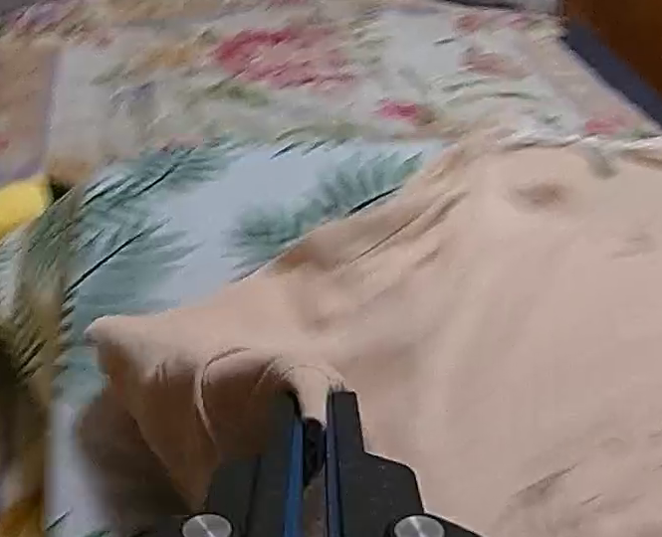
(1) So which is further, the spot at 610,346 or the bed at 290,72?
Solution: The bed
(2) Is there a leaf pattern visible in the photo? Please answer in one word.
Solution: Yes
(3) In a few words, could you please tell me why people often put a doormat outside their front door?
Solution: To wipe dirty shoes
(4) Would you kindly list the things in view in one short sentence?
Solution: In view are a black gripper, a peach-coloured cloth, a patterned cover with flowers and leaves, and something yellow at the left edge.
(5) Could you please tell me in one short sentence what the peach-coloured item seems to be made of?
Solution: It seems to be made of soft fabric.
